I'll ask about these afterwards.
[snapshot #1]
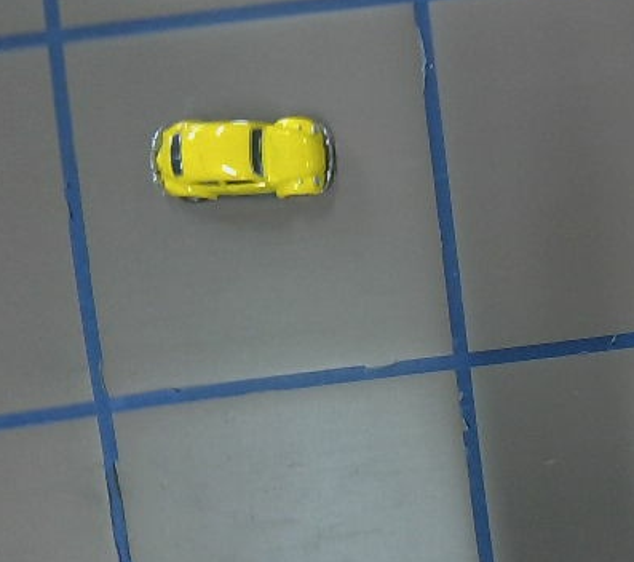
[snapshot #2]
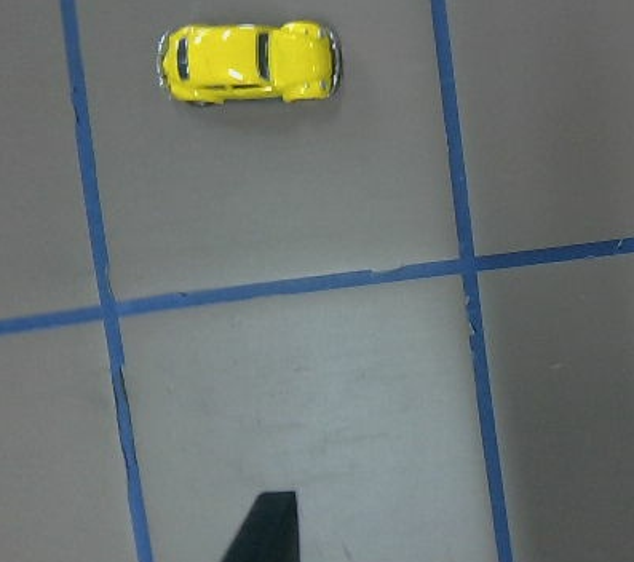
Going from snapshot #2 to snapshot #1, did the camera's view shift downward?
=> no
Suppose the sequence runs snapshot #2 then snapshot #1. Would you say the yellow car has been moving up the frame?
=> no
